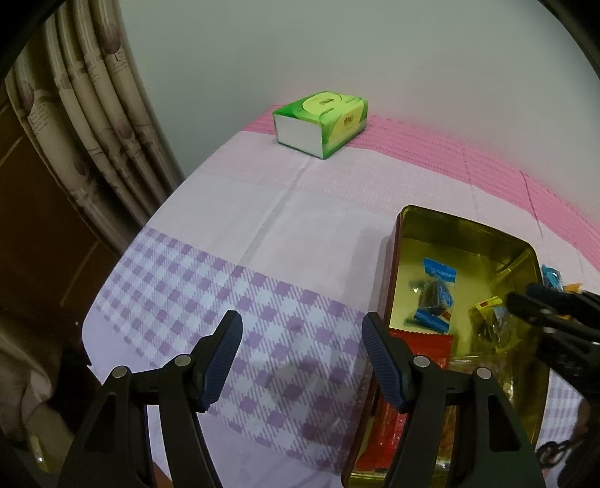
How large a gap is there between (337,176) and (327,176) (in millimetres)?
14

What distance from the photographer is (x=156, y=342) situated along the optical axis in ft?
0.66

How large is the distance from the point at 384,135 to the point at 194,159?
77.0 centimetres

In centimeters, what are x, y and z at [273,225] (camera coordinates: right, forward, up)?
(-3.1, 27.1, 3.3)

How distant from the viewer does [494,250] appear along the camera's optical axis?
204 mm

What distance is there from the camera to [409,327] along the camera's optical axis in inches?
7.57

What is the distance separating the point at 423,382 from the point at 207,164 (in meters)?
0.42

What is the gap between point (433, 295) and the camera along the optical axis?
0.19 m

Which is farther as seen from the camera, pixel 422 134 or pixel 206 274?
pixel 422 134

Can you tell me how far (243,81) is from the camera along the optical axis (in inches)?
18.30

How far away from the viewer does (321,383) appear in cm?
17.3

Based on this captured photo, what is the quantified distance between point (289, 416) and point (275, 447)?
33mm

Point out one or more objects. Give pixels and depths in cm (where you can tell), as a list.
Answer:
- red packet (420, 345): 15.6 cm
- green tissue pack (323, 122): 29.1 cm
- blue-wrapped snack (435, 293): 18.8 cm
- yellow-wrapped snack (495, 323)
- gold tin box (461, 225): 19.9 cm

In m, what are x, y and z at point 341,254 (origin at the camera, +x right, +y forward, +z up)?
(0.044, 0.242, 0.000)

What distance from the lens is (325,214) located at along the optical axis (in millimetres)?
275

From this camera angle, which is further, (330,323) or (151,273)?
(151,273)

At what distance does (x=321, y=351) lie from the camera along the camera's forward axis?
0.19m

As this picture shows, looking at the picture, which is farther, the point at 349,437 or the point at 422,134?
the point at 422,134
